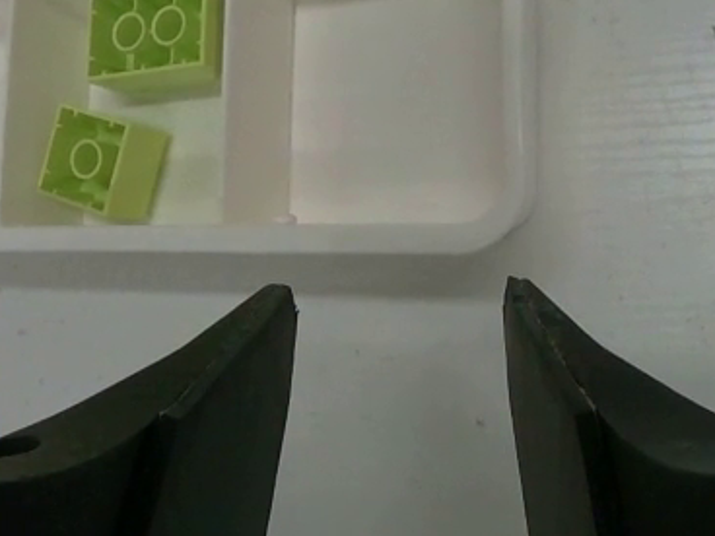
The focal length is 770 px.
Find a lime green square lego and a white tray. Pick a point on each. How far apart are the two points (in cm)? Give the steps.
Lime green square lego: at (103, 164), depth ≈ 25.1 cm
White tray: at (368, 127), depth ≈ 24.4 cm
Gap across the image ≈ 8.8 cm
Depth gap = 25.1 − 24.4 = 0.7 cm
Distance = √(gap across the image² + depth gap²) = √(8.8² + 0.7²) = 8.8 cm
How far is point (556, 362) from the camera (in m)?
0.10
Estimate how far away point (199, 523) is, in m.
0.09
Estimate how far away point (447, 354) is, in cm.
23.2
